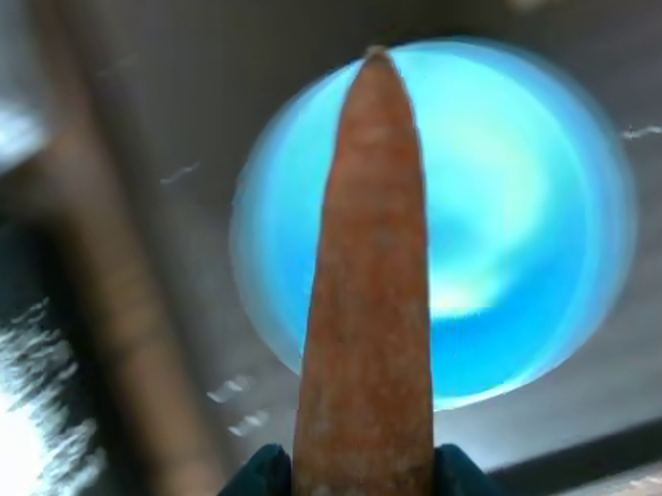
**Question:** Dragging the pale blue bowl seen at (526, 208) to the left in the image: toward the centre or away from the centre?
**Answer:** Toward the centre

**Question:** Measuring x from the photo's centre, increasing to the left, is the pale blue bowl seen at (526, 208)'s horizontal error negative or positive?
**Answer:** Negative

